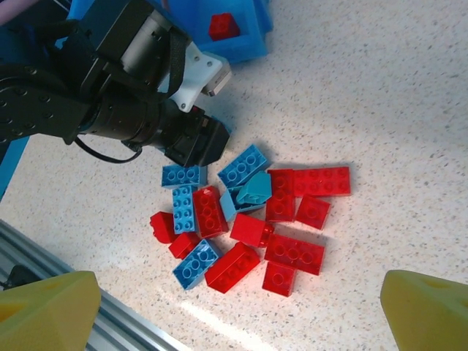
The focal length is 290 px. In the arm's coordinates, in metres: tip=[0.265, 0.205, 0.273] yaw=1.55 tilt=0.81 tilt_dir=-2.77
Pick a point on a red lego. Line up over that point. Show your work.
Red lego: at (241, 259)
Where the gripper would land: (323, 265)
Error right in the picture ≈ -0.090 m
Error up in the picture ≈ 0.008 m
Picture right, in the arm's axes = (cos(yaw), sin(yaw)) = (cos(1.55), sin(1.55)) = (0.021, 1.000)
Picture up, in the arm's axes = (-sin(yaw), cos(yaw)) = (-1.000, 0.021)
Move = error right · picture right + error up · picture up = -0.090 · (0.021, 1.000) + 0.008 · (-1.000, 0.021) = (-0.010, -0.090) m
New position = tip + move = (0.265, 0.205) + (-0.010, -0.090) = (0.255, 0.115) m
Length of the move = √((-0.010)² + (-0.090)²) = 0.091 m
Lined up to begin with (within 0.02 m)? 0.091 ≥ 0.02, so no
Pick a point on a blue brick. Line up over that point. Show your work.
Blue brick: at (192, 268)
Where the gripper would land: (323, 265)
Error right in the picture ≈ -0.164 m
Error up in the picture ≈ -0.003 m
Picture right, in the arm's axes = (cos(yaw), sin(yaw)) = (cos(1.55), sin(1.55)) = (0.021, 1.000)
Picture up, in the arm's axes = (-sin(yaw), cos(yaw)) = (-1.000, 0.021)
Move = error right · picture right + error up · picture up = -0.164 · (0.021, 1.000) + (-0.003) · (-1.000, 0.021) = (0.000, -0.164) m
New position = tip + move = (0.265, 0.205) + (0.000, -0.164) = (0.265, 0.041) m
Length of the move = √(0.000² + (-0.164)²) = 0.164 m
Lined up to begin with (within 0.02 m)? 0.164 ≥ 0.02, so no
